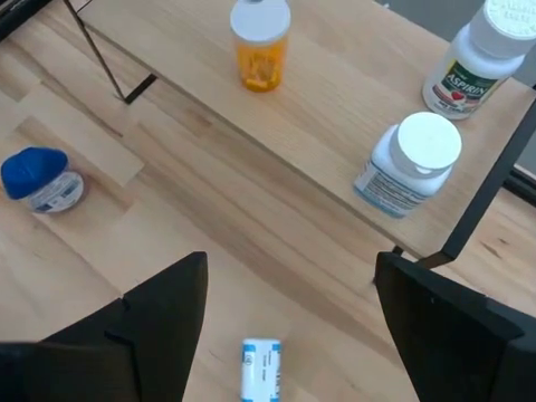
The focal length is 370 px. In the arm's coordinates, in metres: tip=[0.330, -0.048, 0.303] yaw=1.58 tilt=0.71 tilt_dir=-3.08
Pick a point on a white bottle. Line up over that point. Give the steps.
White bottle: at (511, 22)
Where the gripper would land: (283, 317)
Gap right in the picture ≈ 0.148 m
Gap up in the picture ≈ 0.171 m
Picture right, in the arm's axes = (cos(yaw), sin(yaw)) = (cos(1.58), sin(1.58)) = (-0.009, 1.000)
Picture up, in the arm's axes = (-sin(yaw), cos(yaw)) = (-1.000, -0.009)
Move = gap right * picture right + gap up * picture up = 0.148 * (-0.009, 1.000) + 0.171 * (-1.000, -0.009) = (-0.172, 0.146) m
Target = tip + move = (0.330, -0.048) + (-0.172, 0.146) = (0.158, 0.098) m
Distance to move = sqrt((-0.172)^2 + 0.146^2) = 0.226 m
Lined up already (within 0.02 m)? 0.226 >= 0.02, so no
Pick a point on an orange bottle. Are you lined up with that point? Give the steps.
Orange bottle: at (260, 17)
Where the gripper would land: (283, 317)
Gap right in the picture ≈ -0.016 m
Gap up in the picture ≈ 0.201 m
Picture right, in the arm's axes = (cos(yaw), sin(yaw)) = (cos(1.58), sin(1.58)) = (-0.009, 1.000)
Picture up, in the arm's axes = (-sin(yaw), cos(yaw)) = (-1.000, -0.009)
Move = gap right * picture right + gap up * picture up = -0.016 * (-0.009, 1.000) + 0.201 * (-1.000, -0.009) = (-0.201, -0.018) m
Target = tip + move = (0.330, -0.048) + (-0.201, -0.018) = (0.129, -0.066) m
Distance to move = sqrt((-0.201)^2 + (-0.018)^2) = 0.202 m
Lined up (within 0.02 m)? 0.202 >= 0.02, so no
